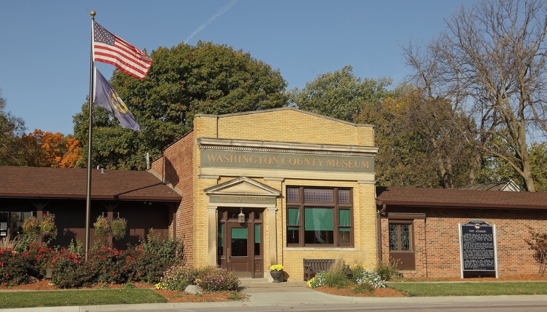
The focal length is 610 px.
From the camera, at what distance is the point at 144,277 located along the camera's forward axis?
20781 mm

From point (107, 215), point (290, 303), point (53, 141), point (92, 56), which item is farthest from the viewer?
point (53, 141)

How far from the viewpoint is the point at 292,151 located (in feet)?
78.8

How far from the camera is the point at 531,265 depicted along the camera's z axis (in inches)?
1072

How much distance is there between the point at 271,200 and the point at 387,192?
665cm

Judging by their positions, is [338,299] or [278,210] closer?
[338,299]

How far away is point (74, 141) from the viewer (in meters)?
57.4

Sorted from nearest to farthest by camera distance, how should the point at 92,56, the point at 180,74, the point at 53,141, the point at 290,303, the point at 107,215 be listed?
the point at 290,303, the point at 92,56, the point at 107,215, the point at 180,74, the point at 53,141

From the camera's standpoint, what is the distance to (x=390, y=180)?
149ft

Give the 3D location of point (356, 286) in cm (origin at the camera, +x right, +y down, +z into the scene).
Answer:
(260, 408, 1903)

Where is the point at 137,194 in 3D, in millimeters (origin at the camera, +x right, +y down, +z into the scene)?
(-5354, 1506, 23953)

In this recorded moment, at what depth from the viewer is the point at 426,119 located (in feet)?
139

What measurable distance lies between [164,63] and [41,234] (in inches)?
801

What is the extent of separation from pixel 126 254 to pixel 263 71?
2552 cm

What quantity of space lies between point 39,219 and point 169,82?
1947cm

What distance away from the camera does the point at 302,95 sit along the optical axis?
53.8 meters

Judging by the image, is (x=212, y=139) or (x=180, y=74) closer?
(x=212, y=139)

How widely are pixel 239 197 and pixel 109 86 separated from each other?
623 centimetres

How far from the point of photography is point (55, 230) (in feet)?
74.0

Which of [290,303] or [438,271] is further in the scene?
[438,271]

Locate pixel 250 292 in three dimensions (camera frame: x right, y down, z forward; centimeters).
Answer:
(-72, 432, 1928)

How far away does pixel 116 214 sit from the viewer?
24.5 metres

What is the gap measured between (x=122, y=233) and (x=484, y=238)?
50.0 feet
